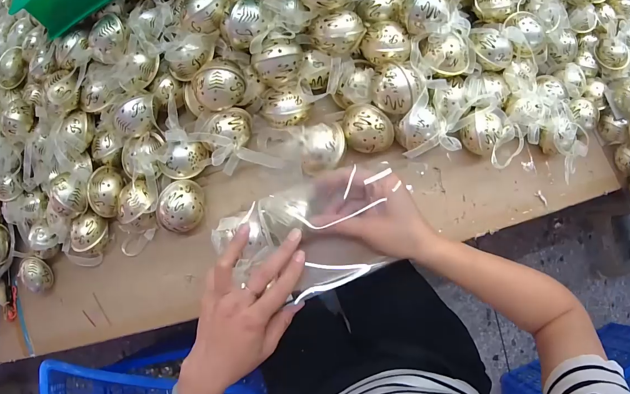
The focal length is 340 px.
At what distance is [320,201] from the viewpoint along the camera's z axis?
369mm

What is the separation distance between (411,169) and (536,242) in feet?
3.35

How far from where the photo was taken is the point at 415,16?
303 millimetres

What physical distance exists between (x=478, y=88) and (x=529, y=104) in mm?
72

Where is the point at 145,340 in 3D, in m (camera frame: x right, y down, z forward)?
(-0.674, 0.503, 1.094)

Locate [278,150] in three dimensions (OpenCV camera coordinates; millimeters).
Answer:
(-42, -53, 386)

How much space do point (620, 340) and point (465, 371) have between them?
3.410 ft

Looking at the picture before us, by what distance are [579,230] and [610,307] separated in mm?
417

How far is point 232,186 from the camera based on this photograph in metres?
0.40

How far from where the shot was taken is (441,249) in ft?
1.02

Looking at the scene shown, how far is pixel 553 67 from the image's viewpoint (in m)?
0.37

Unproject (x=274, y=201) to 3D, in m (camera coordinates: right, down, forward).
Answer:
(-0.041, 0.005, 0.344)

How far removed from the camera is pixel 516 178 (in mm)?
381

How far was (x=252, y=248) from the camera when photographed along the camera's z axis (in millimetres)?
335

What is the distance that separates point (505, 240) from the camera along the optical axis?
1.13 m

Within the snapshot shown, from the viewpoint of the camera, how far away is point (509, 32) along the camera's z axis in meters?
0.32
